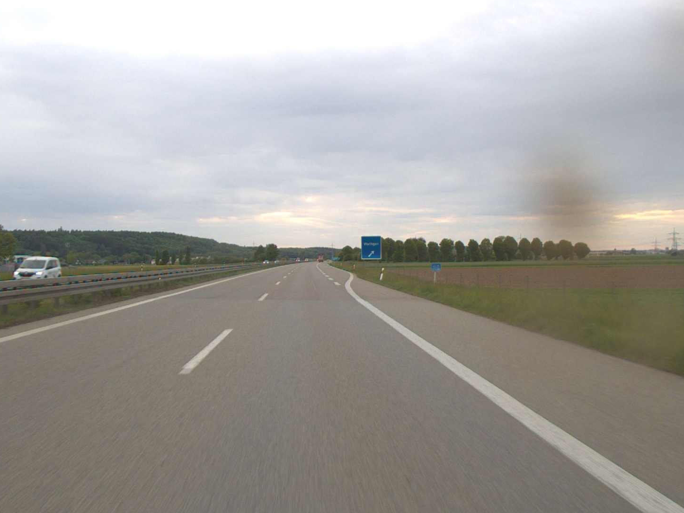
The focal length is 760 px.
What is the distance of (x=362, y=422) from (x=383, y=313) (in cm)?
1478

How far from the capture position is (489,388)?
9.21m

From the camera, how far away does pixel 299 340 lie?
14511 mm

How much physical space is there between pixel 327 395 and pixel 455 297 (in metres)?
20.1

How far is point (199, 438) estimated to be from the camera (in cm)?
646

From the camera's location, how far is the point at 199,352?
40.6 ft

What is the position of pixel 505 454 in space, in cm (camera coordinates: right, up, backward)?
(129, -149, -608)

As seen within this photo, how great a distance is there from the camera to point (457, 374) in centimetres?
1029

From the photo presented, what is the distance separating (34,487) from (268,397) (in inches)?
140

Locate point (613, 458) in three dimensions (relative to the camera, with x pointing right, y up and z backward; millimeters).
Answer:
(2100, -1495, -5979)

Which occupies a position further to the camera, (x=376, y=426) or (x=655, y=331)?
(x=655, y=331)

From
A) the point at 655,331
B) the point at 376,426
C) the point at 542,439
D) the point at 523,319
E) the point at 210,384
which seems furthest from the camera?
the point at 523,319

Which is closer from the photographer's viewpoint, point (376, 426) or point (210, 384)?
point (376, 426)

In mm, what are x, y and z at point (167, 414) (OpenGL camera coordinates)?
(-1729, -1492, -7537)

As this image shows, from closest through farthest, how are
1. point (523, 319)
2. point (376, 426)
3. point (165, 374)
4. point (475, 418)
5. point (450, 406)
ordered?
point (376, 426)
point (475, 418)
point (450, 406)
point (165, 374)
point (523, 319)

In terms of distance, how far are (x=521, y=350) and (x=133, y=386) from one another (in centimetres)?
707

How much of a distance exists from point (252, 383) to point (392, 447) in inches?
140

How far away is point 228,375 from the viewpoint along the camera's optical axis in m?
10.0

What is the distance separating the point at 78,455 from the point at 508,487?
3.23 meters

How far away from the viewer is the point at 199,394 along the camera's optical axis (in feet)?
28.1

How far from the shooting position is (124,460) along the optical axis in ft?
18.7

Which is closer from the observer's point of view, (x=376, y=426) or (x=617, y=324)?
(x=376, y=426)

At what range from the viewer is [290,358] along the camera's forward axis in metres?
11.8
